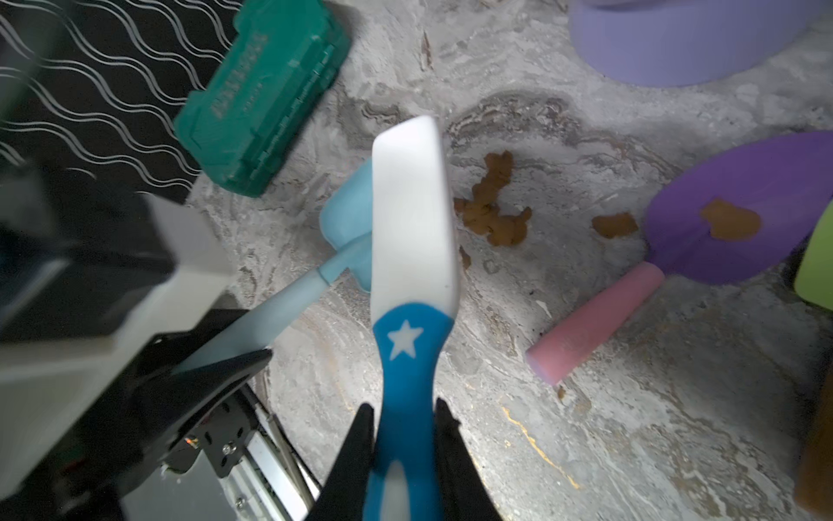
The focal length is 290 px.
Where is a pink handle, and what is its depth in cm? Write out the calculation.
Position in the image: (568, 344)
Edges: (535, 372), (659, 268)
Span in the image = sqrt((659 - 535)^2 + (372 - 268)^2) = 162 px
Actual span ≈ 10.6 cm
Depth = focal length * actual span / span in the image = 290 * 10.6 / 162 = 19.0 cm
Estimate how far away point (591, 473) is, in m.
0.199
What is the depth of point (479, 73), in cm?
29.6
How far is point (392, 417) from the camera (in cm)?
8.0
